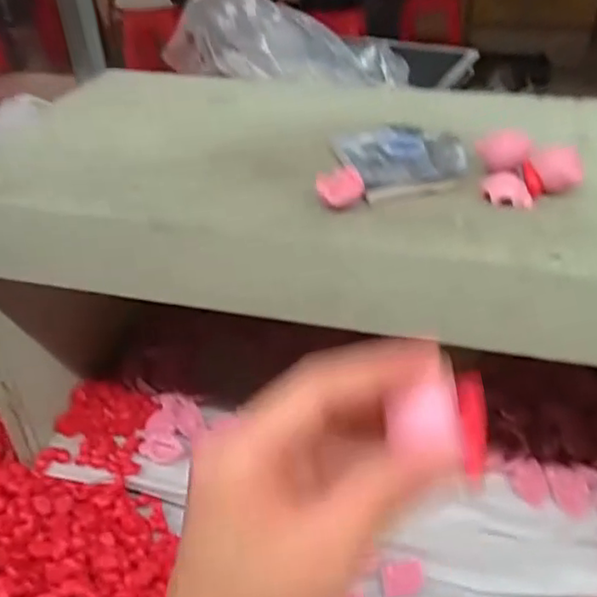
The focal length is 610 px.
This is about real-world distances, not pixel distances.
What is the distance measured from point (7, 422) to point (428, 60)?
89.9cm

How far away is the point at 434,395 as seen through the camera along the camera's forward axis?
0.201 meters

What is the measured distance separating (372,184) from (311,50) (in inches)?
28.00

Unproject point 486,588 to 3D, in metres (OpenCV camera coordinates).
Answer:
(0.147, 0.227, 0.479)

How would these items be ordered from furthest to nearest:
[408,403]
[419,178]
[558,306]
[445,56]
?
[445,56] > [419,178] > [558,306] > [408,403]

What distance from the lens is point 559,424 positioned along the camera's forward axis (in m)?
0.576

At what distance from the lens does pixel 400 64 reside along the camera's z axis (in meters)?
1.084

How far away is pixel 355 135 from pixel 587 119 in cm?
19.8

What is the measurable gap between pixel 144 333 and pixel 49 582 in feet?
0.785

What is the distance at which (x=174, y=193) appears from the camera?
40.5 centimetres

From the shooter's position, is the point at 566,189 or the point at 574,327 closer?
the point at 574,327

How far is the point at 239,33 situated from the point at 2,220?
0.672 metres

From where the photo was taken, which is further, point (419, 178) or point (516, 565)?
point (516, 565)

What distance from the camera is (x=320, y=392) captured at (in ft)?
0.636

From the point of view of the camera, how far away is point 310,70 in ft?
3.380

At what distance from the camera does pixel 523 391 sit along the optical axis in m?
0.599

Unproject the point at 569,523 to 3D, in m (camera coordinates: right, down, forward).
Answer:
(0.225, 0.187, 0.507)

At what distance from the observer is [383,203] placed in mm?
382

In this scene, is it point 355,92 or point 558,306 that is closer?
point 558,306

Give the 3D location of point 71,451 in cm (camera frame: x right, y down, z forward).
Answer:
(-21.4, 14.3, 57.3)

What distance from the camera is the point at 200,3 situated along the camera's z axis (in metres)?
0.954

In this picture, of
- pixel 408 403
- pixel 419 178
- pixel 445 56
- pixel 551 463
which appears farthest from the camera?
pixel 445 56

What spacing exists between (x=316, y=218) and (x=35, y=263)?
0.647ft
